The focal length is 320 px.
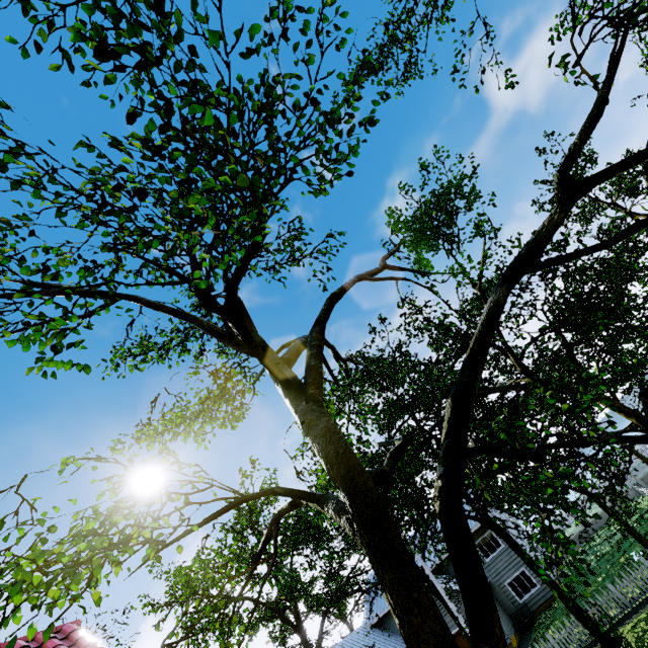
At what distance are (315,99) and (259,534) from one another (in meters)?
9.66

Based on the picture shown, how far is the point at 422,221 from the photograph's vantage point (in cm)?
880

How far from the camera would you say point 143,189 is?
2.51 meters

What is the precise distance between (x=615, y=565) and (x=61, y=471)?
30.8 meters

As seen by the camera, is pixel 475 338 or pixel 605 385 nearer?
pixel 475 338

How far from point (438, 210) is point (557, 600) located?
3045 cm

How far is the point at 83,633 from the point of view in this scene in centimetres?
761

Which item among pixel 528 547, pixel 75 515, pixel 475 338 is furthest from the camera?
pixel 528 547

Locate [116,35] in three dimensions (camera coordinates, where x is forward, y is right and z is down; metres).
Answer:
(3.35, -2.14, -2.98)

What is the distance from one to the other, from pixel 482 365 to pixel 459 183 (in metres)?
7.44

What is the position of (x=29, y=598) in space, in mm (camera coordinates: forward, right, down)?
(2766, -2511, 2346)

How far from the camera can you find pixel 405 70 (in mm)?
24422

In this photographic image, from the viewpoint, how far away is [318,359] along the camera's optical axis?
4551 mm

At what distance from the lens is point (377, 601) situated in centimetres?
3027

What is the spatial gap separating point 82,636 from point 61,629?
0.83m

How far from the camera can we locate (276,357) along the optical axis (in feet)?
17.5

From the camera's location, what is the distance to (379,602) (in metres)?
30.0

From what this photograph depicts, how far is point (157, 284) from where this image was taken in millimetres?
4273

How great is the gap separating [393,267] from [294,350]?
3411 millimetres

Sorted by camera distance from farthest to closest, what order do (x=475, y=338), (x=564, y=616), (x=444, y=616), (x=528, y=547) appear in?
(x=528, y=547) → (x=444, y=616) → (x=564, y=616) → (x=475, y=338)

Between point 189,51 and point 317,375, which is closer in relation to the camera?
point 189,51

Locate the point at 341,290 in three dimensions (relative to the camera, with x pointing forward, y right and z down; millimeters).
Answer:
(6270, 343, -656)

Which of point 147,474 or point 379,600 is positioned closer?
point 147,474
